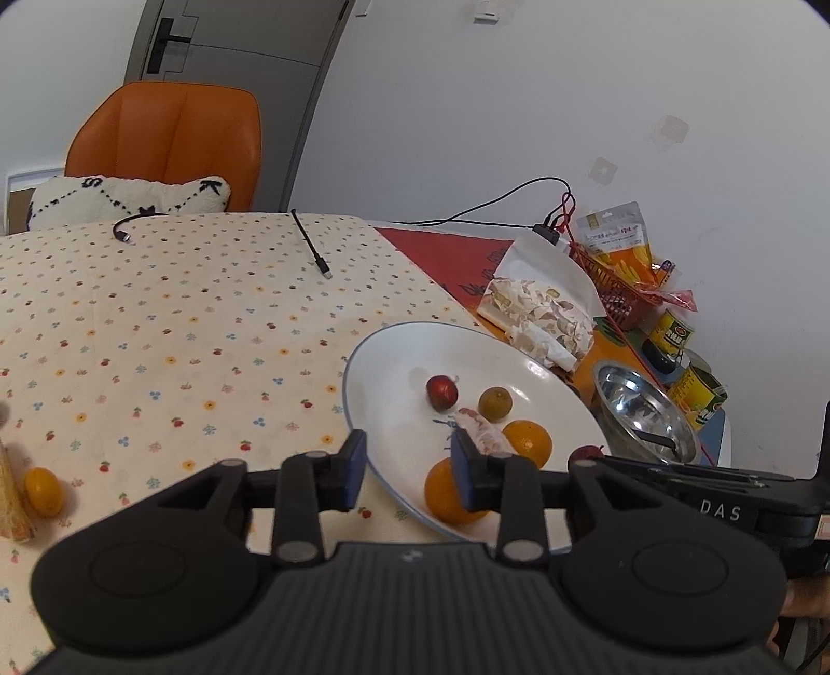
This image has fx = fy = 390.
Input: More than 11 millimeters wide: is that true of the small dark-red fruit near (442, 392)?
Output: Yes.
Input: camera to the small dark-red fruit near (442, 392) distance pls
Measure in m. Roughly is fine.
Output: The depth is 0.28 meters.
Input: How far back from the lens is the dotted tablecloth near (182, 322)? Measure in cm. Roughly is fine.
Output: 27 centimeters, roughly.
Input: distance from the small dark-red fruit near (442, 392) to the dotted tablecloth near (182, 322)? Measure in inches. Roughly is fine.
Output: Straight line: 8 inches.
